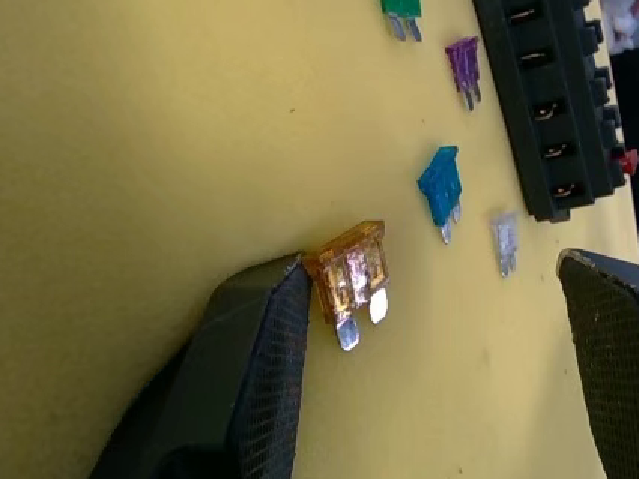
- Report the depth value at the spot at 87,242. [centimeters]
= 7.1
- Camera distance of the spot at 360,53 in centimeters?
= 12.6
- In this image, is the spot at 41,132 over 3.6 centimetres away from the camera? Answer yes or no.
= Yes.
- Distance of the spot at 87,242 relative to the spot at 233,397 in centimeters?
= 2.6
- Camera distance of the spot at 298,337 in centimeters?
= 8.0
